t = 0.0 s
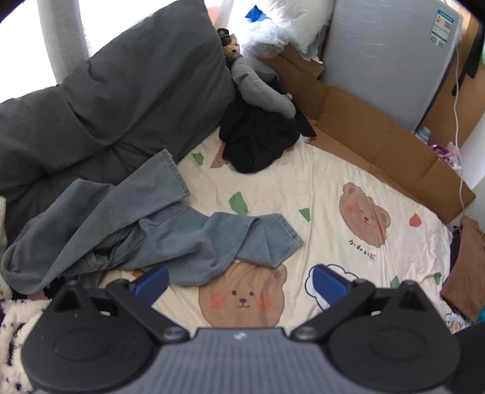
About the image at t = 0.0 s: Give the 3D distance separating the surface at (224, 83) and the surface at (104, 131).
398 millimetres

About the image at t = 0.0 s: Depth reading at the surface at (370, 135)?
748 millimetres

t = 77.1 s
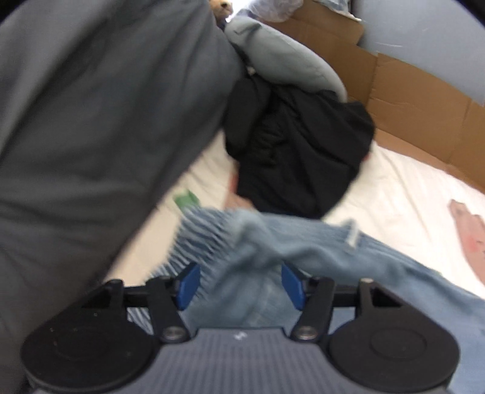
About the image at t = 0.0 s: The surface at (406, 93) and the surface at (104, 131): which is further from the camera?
The surface at (406, 93)

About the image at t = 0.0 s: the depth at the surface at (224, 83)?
630 millimetres

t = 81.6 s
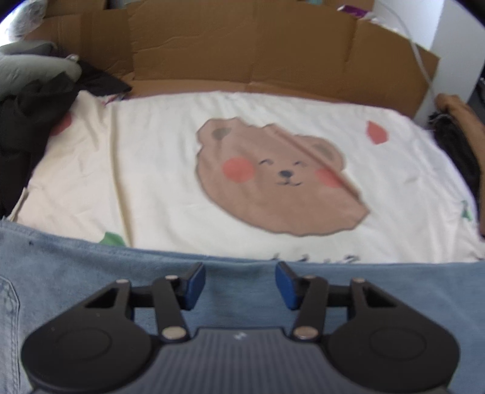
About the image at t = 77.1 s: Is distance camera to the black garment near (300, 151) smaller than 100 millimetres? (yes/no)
No

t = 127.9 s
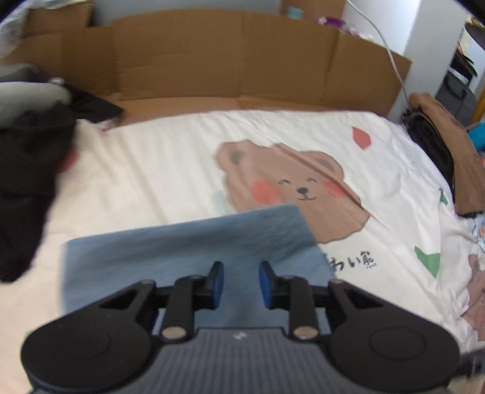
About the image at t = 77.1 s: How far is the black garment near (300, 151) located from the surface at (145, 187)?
209 millimetres

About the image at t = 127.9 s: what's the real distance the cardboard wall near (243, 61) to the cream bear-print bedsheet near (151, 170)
338 millimetres

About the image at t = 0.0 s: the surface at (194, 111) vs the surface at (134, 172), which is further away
The surface at (194, 111)

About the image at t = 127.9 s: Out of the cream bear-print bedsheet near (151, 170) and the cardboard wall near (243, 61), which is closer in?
The cream bear-print bedsheet

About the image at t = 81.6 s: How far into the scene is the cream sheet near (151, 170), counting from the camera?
245 millimetres

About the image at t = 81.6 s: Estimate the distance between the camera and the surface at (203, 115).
316 millimetres

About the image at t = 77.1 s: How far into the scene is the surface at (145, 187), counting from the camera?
289 millimetres

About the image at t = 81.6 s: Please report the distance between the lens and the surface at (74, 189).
216 millimetres

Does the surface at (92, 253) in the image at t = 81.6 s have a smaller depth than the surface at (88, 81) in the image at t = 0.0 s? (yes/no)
Yes

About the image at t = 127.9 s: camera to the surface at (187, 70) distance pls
426 millimetres

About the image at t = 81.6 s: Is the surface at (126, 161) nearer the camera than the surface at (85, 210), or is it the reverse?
The surface at (85, 210)

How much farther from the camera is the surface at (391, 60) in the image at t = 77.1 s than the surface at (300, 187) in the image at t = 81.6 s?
87 millimetres

